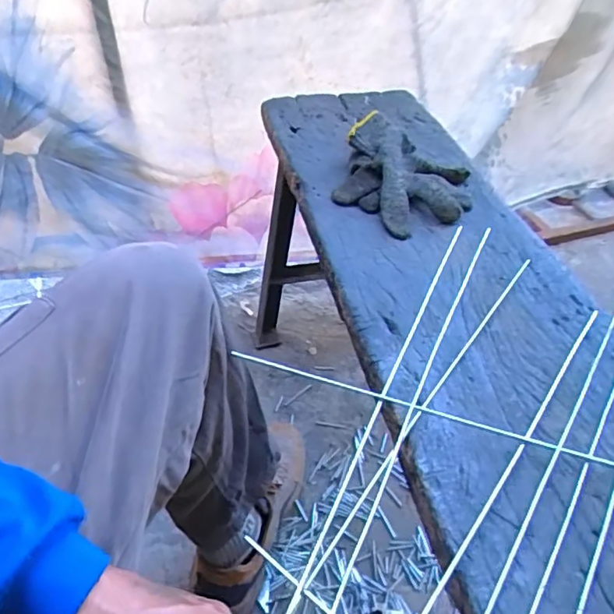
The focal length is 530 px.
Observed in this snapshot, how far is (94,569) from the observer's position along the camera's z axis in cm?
28.1

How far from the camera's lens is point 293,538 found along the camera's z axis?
0.761m

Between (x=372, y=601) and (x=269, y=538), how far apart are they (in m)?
0.158

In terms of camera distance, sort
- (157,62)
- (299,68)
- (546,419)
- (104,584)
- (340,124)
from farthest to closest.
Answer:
(299,68) > (157,62) > (340,124) > (546,419) > (104,584)

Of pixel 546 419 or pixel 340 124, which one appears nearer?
pixel 546 419

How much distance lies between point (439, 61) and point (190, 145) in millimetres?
516

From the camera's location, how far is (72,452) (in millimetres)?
346

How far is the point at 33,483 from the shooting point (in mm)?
297

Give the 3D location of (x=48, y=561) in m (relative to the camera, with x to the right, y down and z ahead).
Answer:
(-0.128, 0.126, 0.264)

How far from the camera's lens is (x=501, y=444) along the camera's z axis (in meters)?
0.403

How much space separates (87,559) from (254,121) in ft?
2.969

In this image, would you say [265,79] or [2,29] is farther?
[265,79]

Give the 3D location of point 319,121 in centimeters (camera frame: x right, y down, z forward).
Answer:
(1.9, -27.2, 78.2)

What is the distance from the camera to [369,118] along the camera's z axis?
676 millimetres

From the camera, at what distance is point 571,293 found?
53.9cm

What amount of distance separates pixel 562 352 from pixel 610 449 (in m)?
0.098

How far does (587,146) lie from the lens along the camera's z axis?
130.5cm

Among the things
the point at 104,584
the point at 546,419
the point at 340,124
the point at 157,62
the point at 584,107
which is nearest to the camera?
the point at 104,584

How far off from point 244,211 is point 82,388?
2.592 ft

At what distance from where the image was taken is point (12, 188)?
93.9cm

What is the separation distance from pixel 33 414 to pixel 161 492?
0.106 m

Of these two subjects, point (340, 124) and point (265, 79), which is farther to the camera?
point (265, 79)

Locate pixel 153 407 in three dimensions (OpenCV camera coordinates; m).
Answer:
(-0.105, 0.069, 0.364)
